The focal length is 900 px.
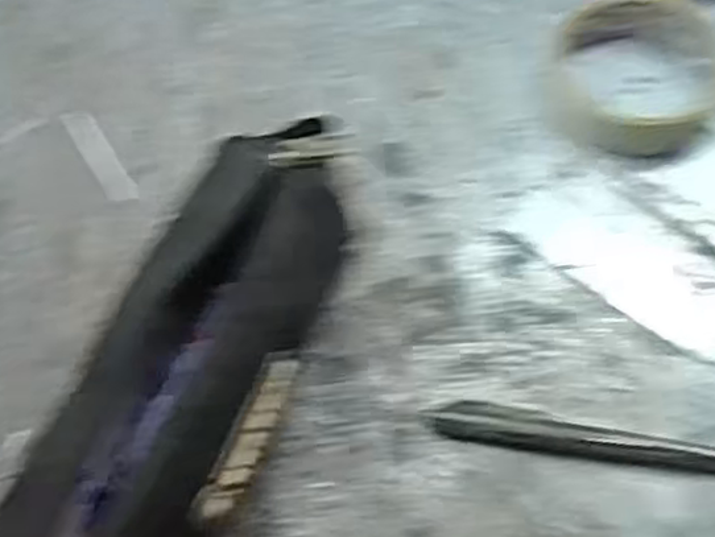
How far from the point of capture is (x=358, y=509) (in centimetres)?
35.0

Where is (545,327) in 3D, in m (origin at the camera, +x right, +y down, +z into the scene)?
(0.081, 0.026, 0.385)

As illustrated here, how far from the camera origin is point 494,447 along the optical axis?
0.359 m

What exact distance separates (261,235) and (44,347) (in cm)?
12.3

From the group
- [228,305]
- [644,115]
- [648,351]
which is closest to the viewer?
[228,305]

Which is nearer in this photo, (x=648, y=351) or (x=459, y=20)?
(x=648, y=351)

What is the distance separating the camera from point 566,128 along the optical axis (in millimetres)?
436

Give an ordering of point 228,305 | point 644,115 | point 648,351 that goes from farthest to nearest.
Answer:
point 644,115 → point 648,351 → point 228,305

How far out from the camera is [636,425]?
0.358 m

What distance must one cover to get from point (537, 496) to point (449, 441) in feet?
0.132

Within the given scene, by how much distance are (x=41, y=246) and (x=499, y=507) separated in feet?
0.765

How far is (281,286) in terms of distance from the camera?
348mm

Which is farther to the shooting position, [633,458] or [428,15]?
[428,15]

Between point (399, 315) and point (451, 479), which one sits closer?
point (451, 479)

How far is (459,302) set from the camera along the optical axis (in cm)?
39.4

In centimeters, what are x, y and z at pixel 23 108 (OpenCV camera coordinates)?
(-16.9, -8.0, 45.3)

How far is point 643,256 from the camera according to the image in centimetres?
39.9

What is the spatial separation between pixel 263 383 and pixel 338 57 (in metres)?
0.202

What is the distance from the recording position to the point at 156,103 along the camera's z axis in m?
0.455

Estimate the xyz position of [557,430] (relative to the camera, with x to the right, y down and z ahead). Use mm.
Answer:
(80, 65, 360)

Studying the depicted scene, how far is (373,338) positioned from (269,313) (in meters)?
0.062

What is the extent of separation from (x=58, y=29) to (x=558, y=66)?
265 mm

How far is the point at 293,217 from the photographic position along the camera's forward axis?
1.152ft
